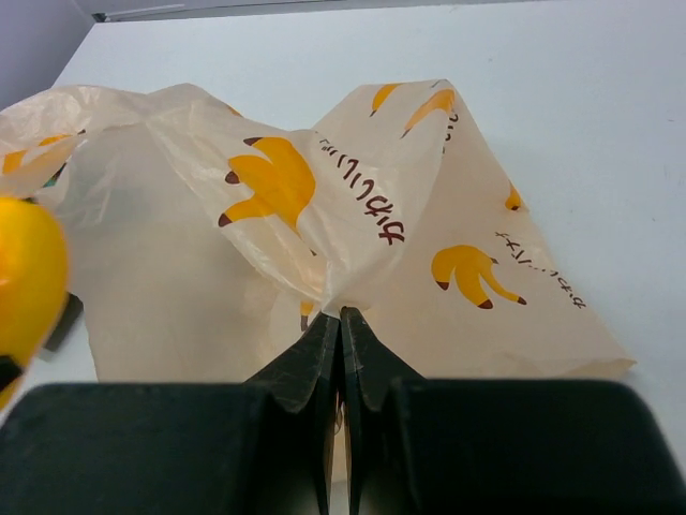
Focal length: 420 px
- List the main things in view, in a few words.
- Printed plastic sheet or bag, black gripper, rounded yellow object, white surface
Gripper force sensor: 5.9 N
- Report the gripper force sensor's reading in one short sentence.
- The gripper force sensor reads 5.9 N.
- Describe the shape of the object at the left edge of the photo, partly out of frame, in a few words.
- Rounded, with a curved edge
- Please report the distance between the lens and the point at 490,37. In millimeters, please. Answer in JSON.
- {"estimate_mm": 459}
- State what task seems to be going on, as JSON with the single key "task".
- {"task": "gripping and handling a thin printed plastic bag or sheet"}
